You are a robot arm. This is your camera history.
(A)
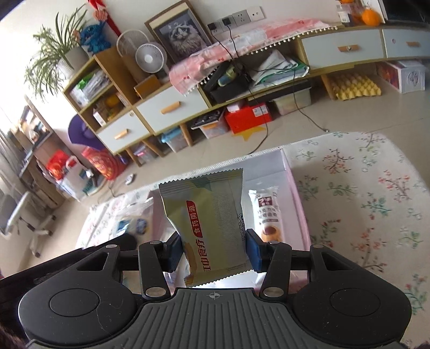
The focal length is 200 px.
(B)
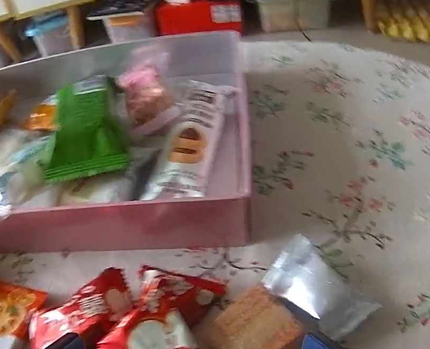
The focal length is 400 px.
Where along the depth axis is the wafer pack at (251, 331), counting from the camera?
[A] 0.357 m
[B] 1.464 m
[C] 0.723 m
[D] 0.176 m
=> [D]
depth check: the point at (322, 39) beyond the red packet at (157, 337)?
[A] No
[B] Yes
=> [B]
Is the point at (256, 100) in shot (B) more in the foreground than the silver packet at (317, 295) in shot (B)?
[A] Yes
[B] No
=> [B]
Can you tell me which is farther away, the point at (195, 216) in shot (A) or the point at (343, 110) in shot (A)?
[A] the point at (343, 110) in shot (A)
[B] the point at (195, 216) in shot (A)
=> [A]
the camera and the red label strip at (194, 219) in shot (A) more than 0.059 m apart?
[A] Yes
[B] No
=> [A]
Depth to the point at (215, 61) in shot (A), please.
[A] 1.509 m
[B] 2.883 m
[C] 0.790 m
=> [C]
